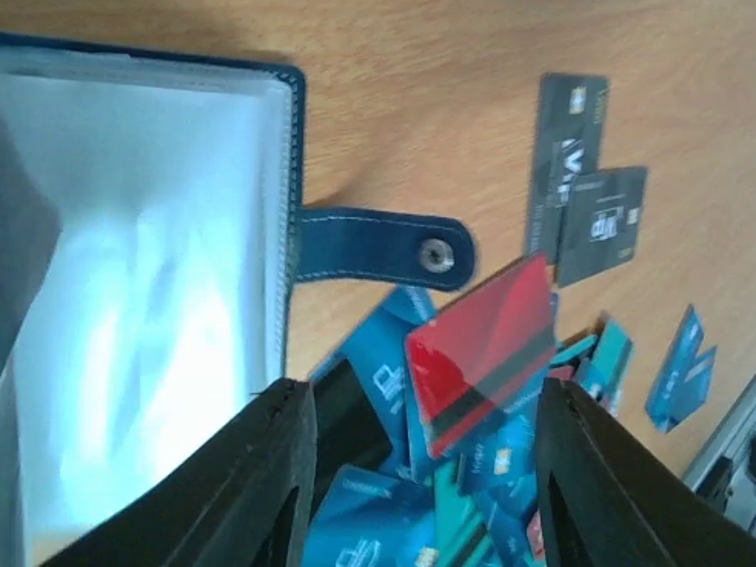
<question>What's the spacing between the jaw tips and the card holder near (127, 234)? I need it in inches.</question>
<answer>About 3 in</answer>
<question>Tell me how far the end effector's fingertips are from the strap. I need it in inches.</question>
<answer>About 3 in</answer>
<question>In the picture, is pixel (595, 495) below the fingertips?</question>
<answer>Yes</answer>
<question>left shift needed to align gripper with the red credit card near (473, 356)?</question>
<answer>No</answer>
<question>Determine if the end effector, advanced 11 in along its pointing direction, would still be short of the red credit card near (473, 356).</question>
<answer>No</answer>
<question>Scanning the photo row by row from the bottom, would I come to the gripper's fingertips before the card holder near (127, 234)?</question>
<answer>Yes</answer>
